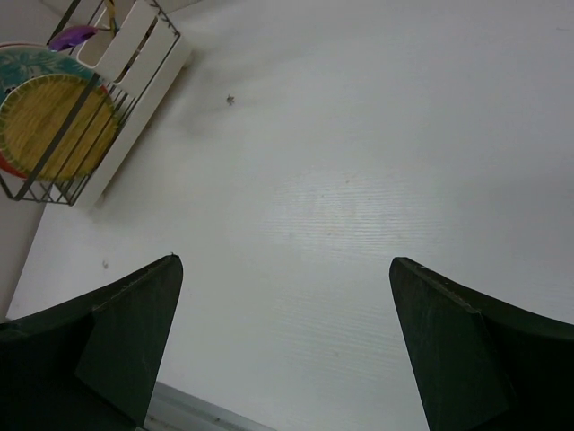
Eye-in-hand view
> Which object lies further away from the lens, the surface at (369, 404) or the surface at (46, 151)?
The surface at (46, 151)
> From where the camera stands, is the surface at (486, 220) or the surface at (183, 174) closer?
The surface at (486, 220)
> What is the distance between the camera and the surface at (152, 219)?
~22.9 inches
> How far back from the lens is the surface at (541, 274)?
~11.9 inches
